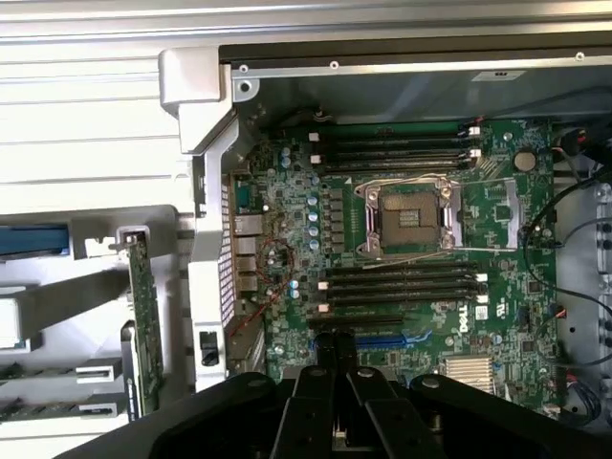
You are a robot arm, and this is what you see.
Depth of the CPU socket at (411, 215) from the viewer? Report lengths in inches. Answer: 14.1in
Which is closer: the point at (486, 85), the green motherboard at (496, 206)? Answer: the point at (486, 85)
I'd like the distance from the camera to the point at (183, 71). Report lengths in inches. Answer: 8.1in
